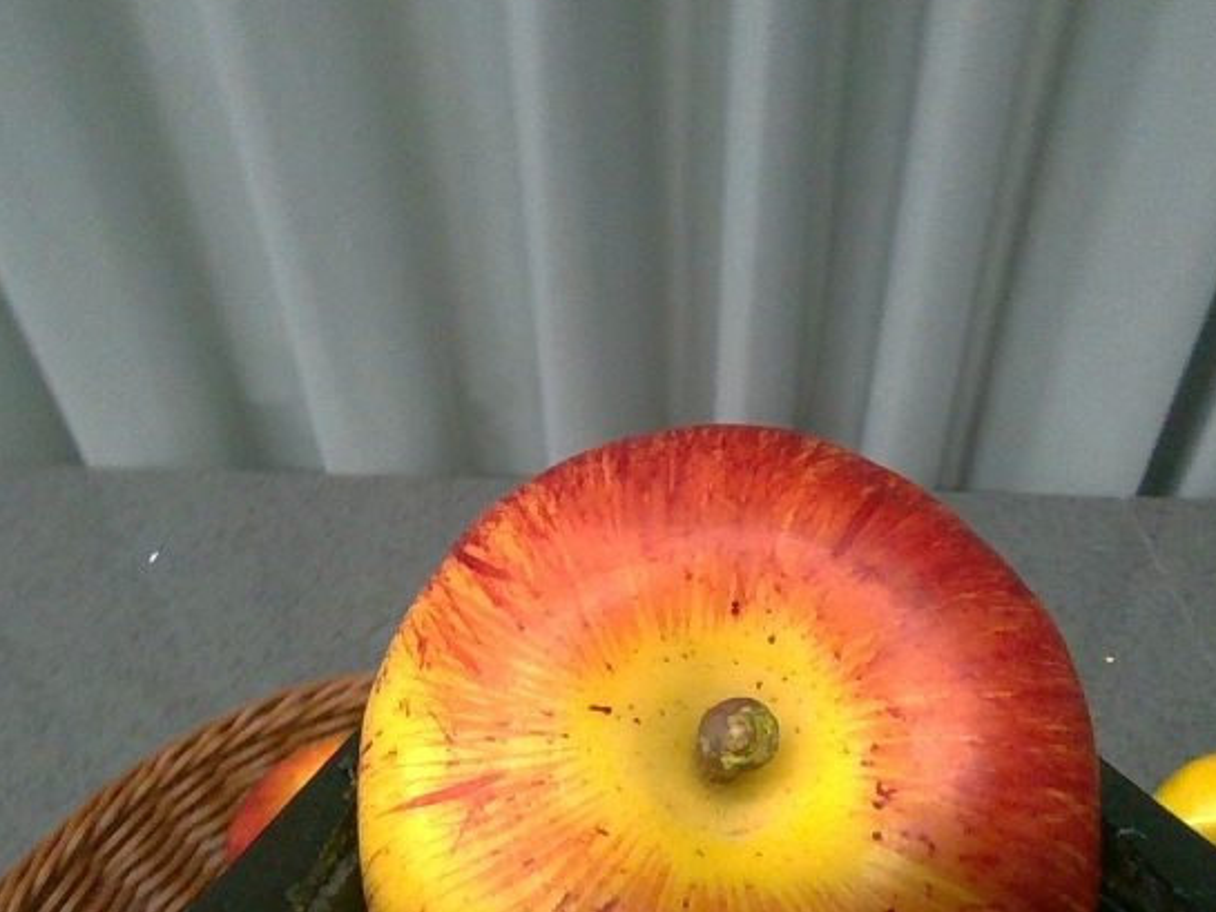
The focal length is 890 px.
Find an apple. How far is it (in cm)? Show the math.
Pixel: (728, 759)
Edge pixels: (362, 740), (1092, 740)
Apparent size = 1092 − 362 = 730 px
Physical size ≈ 6.0 cm
Depth = focal length × physical size ÷ apparent size = 890 × 6.0 ÷ 730 = 7.3 cm
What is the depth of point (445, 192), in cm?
47.9
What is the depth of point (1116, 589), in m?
0.453
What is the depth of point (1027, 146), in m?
0.417
